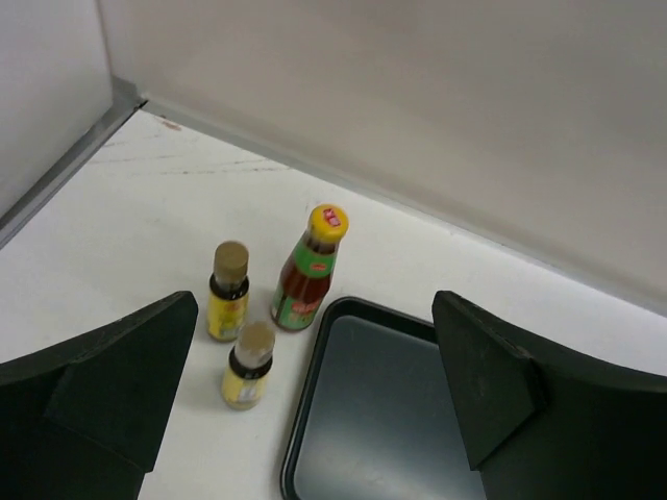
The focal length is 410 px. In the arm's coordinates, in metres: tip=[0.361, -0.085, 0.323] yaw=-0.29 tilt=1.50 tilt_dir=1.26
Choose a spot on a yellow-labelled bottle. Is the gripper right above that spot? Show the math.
Yellow-labelled bottle: at (251, 356)
Spot straight below the gripper: (233, 450)
Offset right in the picture ≈ -0.005 m, ignoring height (the point only appears right of the landing spot because of the viewpoint)
Offset up in the picture ≈ 0.041 m
Picture right, in the arm's axes = (cos(yaw), sin(yaw)) = (cos(-0.29), sin(-0.29)) = (0.958, -0.286)
Picture up, in the arm's axes = (-sin(yaw), cos(yaw)) = (0.286, 0.958)
Move = offset right · picture right + offset up · picture up = -0.005 · (0.958, -0.286) + 0.041 · (0.286, 0.958) = (0.007, 0.041) m
Goal = tip + move = (0.361, -0.085) + (0.007, 0.041) = (0.368, -0.044) m
Length of the move = √(0.007² + 0.041²) = 0.042 m
Lined up (within 0.02 m)? 0.042 ≥ 0.02, so no
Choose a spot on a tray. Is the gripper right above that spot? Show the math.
Tray: at (376, 434)
Spot straight below the gripper: (233, 450)
Offset right in the picture ≈ 0.150 m
Offset up in the picture ≈ 0.023 m
Picture right, in the arm's axes = (cos(yaw), sin(yaw)) = (cos(-0.29), sin(-0.29)) = (0.958, -0.286)
Picture up, in the arm's axes = (-sin(yaw), cos(yaw)) = (0.286, 0.958)
Move = offset right · picture right + offset up · picture up = 0.150 · (0.958, -0.286) + 0.023 · (0.286, 0.958) = (0.150, -0.021) m
Goal = tip + move = (0.361, -0.085) + (0.150, -0.021) = (0.511, -0.106) m
Length of the move = √(0.150² + (-0.021)²) = 0.151 m
Lined up (within 0.02 m)? 0.151 ≥ 0.02, so no
